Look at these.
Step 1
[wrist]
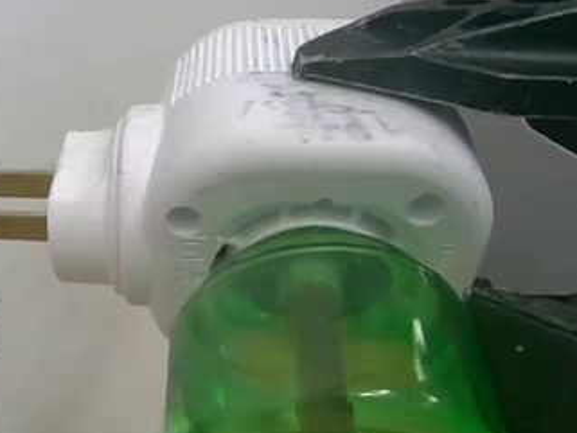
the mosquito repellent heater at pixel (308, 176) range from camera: 9 cm
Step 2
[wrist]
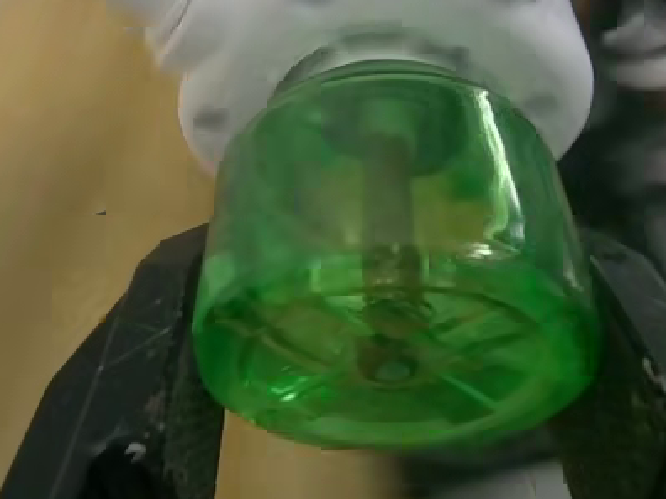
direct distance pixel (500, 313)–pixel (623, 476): 2 cm
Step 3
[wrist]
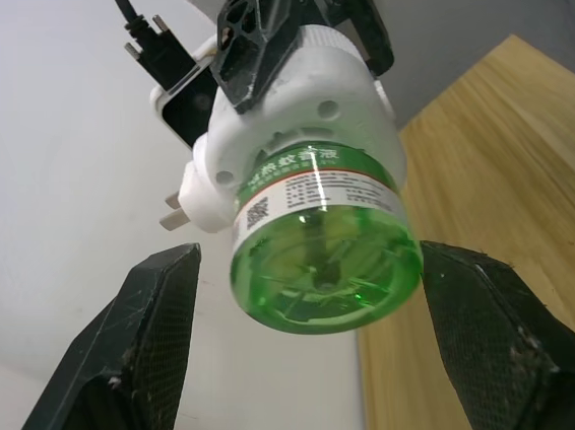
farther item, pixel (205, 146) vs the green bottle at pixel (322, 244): pixel (205, 146)
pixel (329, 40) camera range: 11 cm
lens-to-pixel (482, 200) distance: 40 cm
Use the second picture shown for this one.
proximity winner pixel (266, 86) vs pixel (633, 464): pixel (633, 464)
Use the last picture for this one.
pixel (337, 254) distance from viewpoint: 9 cm
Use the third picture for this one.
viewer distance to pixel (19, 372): 21 cm
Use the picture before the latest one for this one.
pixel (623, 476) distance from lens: 7 cm
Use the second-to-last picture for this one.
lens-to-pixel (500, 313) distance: 6 cm
